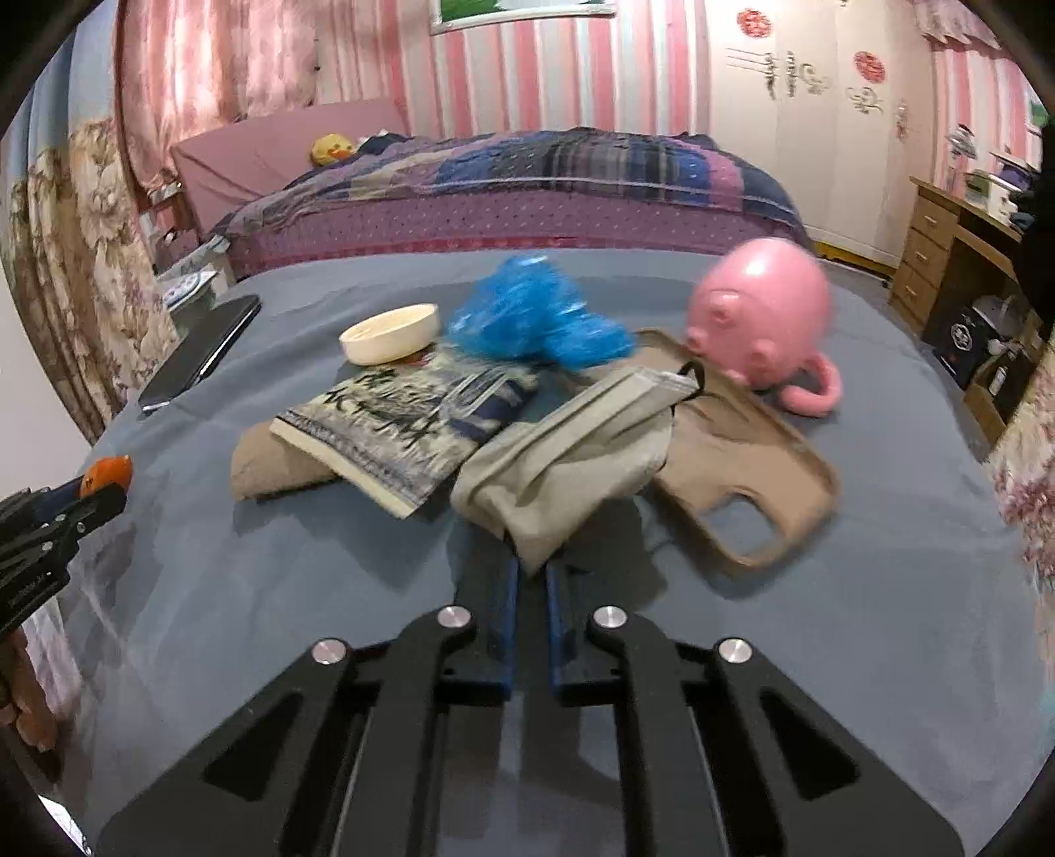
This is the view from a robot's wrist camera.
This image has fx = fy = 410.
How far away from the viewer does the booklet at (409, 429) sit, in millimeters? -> 153 millimeters
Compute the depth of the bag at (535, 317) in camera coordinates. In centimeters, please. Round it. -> 19 centimeters
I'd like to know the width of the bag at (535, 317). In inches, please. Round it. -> 2 inches
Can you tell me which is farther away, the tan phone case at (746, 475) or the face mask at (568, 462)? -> the tan phone case
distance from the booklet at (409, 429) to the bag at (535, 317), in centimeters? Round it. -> 8 centimeters
